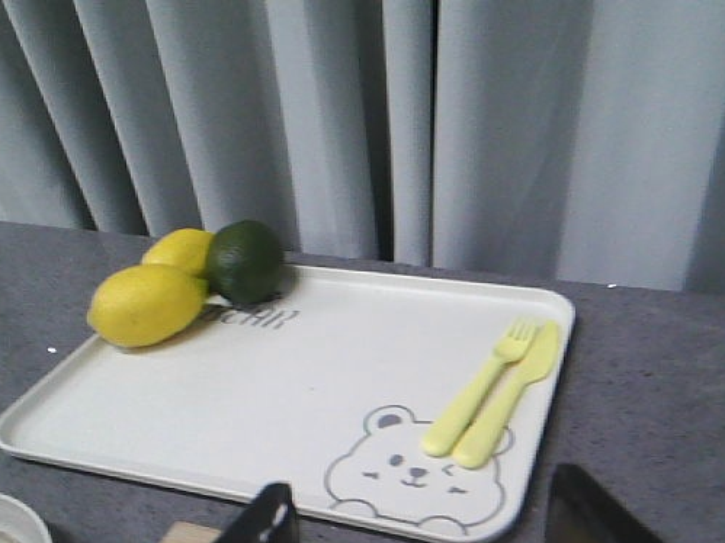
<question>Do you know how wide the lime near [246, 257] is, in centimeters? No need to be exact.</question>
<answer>6 cm</answer>
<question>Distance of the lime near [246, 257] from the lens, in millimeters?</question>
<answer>594 mm</answer>
